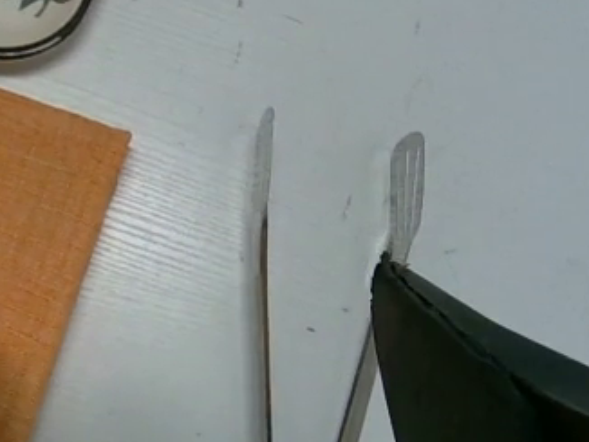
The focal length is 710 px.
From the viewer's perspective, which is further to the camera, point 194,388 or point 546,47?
point 546,47

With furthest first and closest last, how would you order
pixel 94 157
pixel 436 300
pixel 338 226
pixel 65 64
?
pixel 338 226 > pixel 65 64 > pixel 94 157 > pixel 436 300

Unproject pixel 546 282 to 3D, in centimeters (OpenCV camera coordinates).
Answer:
(14.2, 3.5, 42.3)

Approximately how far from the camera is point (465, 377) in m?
0.102

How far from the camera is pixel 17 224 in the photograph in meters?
0.328

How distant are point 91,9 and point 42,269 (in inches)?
5.64

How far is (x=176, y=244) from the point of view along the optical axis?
363 millimetres

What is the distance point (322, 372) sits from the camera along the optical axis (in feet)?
1.236

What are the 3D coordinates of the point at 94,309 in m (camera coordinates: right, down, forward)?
(-0.100, 0.044, 0.347)

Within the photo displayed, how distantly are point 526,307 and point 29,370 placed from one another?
0.272 metres

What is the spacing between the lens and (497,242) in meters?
0.418

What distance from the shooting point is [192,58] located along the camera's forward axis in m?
0.380

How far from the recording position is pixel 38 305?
32.4 centimetres

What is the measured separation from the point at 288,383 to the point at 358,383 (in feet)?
0.126

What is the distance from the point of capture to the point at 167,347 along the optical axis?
0.355m

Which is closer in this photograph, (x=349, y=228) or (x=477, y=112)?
(x=349, y=228)

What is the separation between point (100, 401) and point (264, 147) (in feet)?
0.516

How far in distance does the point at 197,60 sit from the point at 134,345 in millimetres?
156

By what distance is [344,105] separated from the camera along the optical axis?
40.3 cm

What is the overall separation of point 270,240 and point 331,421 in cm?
9.9

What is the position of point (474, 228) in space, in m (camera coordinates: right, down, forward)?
(0.100, 0.004, 0.415)

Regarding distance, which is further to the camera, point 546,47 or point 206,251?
point 546,47

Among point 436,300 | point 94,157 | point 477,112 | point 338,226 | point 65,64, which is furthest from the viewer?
point 477,112
